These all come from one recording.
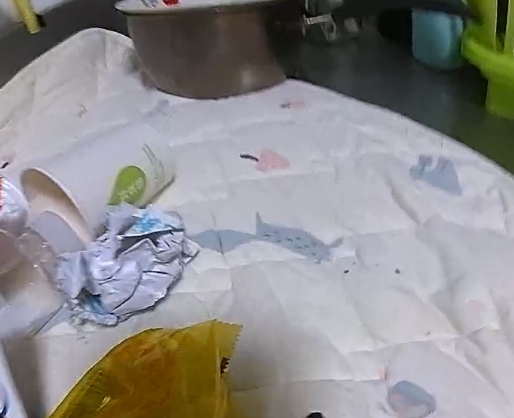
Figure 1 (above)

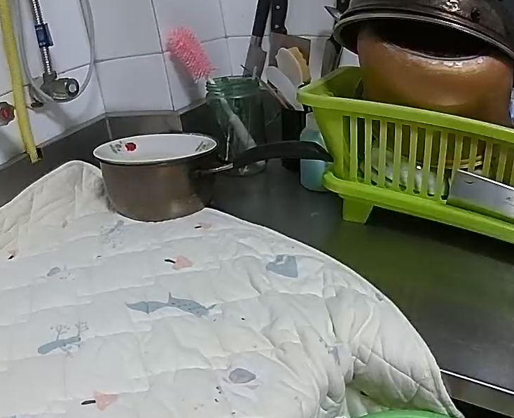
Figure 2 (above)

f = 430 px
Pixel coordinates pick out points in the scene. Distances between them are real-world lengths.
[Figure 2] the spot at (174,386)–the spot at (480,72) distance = 47 cm
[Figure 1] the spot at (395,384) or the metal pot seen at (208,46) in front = the spot at (395,384)
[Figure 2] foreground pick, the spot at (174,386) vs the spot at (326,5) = the spot at (174,386)
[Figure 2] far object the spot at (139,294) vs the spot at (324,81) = the spot at (324,81)
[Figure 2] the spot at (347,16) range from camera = 52 cm
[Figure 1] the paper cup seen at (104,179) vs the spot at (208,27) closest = the paper cup seen at (104,179)
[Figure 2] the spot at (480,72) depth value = 44 cm
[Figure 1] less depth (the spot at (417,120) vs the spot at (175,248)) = the spot at (175,248)
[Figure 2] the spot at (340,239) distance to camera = 57 cm
